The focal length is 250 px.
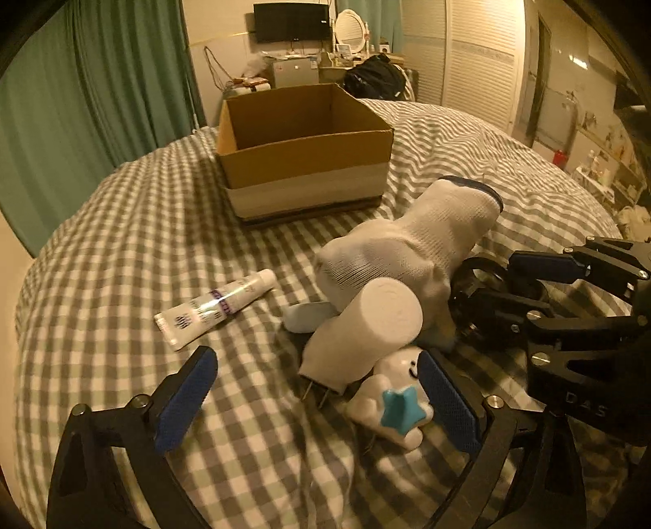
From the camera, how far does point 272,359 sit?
0.158m

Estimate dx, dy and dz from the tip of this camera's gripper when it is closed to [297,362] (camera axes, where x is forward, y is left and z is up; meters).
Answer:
(0.031, 0.012, -0.021)

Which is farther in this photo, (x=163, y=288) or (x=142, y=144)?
(x=142, y=144)

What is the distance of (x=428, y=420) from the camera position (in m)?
0.105

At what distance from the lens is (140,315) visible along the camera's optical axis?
0.467ft

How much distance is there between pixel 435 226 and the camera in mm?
114

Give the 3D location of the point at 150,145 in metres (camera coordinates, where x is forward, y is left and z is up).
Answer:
(1.531, 1.372, 1.109)

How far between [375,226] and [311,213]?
157mm

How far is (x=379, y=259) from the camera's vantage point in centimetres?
11.5

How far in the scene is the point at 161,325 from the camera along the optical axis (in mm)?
147

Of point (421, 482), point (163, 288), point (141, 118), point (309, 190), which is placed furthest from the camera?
point (141, 118)

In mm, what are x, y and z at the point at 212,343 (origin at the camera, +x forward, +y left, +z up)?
(163, 73, -46)

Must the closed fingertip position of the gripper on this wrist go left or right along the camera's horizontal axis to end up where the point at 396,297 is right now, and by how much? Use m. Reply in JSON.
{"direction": "right", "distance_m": 0.032}

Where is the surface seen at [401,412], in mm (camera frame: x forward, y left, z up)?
(100, -40, -62)

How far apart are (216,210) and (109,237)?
127 millimetres

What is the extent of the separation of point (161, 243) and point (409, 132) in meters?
0.403

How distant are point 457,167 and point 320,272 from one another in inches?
9.29

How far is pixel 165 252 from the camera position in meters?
0.198

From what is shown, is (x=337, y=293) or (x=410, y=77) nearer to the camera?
(x=337, y=293)

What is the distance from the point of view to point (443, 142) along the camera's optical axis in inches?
12.21

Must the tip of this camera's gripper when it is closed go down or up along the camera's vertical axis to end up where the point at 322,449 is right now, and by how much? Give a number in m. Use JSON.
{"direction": "down", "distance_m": 0.055}

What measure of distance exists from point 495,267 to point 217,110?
2.217 metres

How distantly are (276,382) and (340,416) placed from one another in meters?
0.044

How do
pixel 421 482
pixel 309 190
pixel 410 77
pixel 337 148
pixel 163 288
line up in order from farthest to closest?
pixel 410 77 → pixel 309 190 → pixel 337 148 → pixel 163 288 → pixel 421 482

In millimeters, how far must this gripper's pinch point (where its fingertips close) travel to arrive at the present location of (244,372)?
51

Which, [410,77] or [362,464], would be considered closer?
[362,464]

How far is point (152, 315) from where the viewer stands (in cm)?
15.0
